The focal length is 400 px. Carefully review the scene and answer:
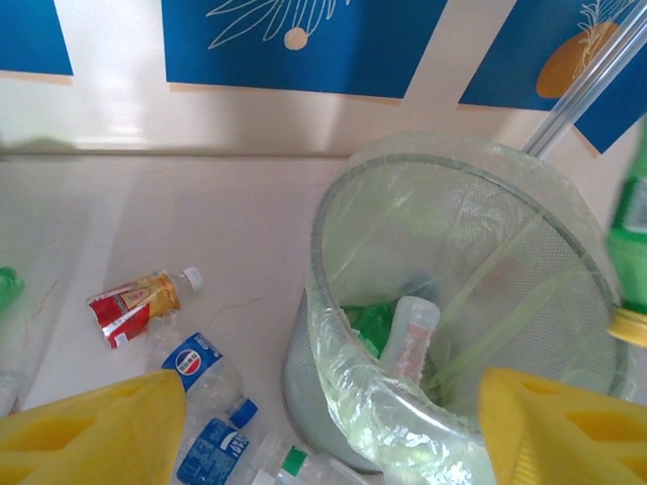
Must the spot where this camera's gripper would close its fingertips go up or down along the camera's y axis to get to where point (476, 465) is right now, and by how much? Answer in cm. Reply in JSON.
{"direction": "down", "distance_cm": 9.1}

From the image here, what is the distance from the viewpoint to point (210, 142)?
71.8 centimetres

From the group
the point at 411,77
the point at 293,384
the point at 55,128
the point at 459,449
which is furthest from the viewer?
the point at 411,77

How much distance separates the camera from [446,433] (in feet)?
0.732

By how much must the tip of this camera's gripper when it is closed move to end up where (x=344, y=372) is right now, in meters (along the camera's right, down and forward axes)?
(0.011, 0.045, 0.151)

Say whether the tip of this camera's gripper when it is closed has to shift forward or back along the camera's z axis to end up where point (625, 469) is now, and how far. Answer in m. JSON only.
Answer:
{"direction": "back", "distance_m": 0.040}

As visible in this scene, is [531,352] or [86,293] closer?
[531,352]

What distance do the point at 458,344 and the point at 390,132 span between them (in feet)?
1.533

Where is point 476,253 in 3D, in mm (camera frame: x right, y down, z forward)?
(171, 13, 445)

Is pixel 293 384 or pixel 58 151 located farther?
pixel 58 151

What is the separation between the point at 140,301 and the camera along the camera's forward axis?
0.463 meters

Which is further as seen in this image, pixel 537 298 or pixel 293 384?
pixel 293 384

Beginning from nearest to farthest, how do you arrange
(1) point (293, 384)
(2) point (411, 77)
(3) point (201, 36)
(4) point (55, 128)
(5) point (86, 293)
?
1. (1) point (293, 384)
2. (5) point (86, 293)
3. (3) point (201, 36)
4. (4) point (55, 128)
5. (2) point (411, 77)

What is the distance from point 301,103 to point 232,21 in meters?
0.182

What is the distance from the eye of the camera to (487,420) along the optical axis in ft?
0.291

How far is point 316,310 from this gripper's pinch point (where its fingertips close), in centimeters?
17.3

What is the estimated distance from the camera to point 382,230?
0.453m

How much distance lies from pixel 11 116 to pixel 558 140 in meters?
1.050

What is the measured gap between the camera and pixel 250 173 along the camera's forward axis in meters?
0.713

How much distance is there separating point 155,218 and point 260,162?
0.224 meters

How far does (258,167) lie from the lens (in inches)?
28.62

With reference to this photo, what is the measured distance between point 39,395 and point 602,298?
0.566 metres

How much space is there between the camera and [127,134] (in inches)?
25.94

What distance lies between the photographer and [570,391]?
0.250 feet

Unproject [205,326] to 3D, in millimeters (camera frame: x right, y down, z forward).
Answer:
(-156, 112, 522)

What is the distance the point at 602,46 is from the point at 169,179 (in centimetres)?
84.8

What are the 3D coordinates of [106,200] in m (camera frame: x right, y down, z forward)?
(-0.331, -0.063, 0.602)
